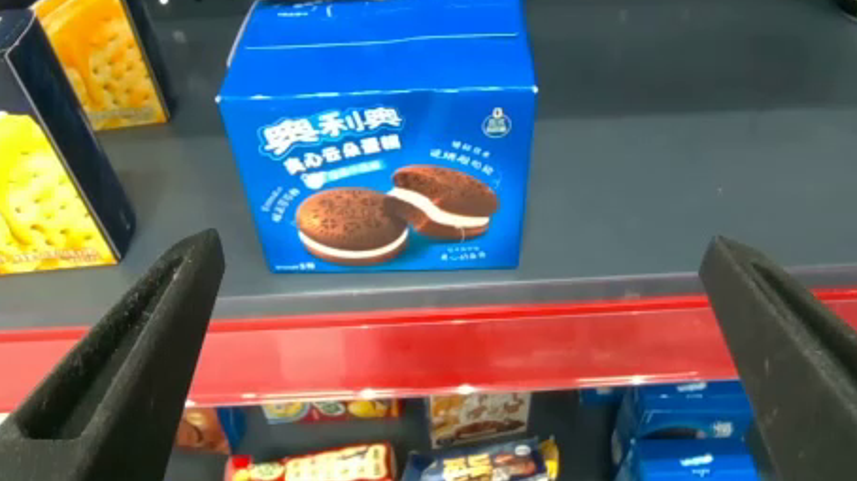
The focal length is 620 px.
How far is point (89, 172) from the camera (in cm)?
27.3
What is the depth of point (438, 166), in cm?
24.0
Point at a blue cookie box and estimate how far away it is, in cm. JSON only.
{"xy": [386, 80], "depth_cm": 22.2}
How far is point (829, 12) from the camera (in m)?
0.42
